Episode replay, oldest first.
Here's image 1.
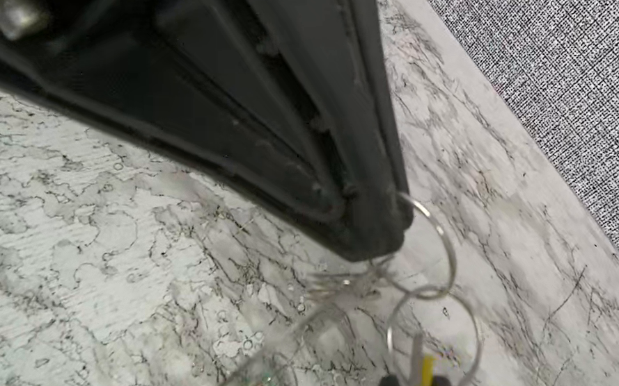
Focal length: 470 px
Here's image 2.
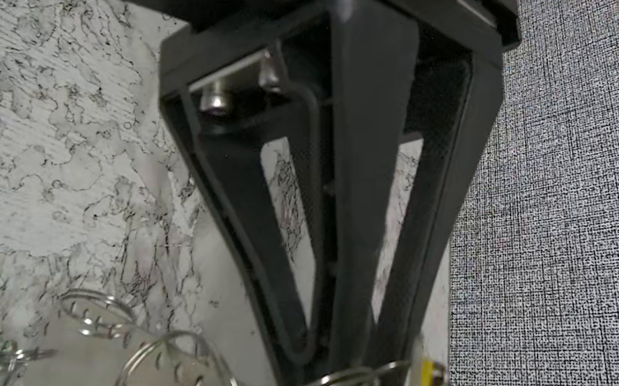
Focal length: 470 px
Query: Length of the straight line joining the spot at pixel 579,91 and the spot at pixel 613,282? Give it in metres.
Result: 0.268
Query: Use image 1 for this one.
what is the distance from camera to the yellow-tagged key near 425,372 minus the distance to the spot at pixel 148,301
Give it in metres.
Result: -0.208
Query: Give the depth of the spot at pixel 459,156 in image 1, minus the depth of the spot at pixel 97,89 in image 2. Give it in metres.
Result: 0.118
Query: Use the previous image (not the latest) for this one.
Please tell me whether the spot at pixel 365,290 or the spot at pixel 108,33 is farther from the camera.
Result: spot at pixel 365,290
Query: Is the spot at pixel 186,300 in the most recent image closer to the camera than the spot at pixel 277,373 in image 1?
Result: no
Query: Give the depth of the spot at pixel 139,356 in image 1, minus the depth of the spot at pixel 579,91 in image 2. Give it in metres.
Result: -0.331
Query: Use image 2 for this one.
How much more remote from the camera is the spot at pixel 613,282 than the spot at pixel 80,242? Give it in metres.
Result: 0.182
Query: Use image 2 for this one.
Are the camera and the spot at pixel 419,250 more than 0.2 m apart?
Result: no
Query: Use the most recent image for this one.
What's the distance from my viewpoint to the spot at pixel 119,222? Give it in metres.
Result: 0.356
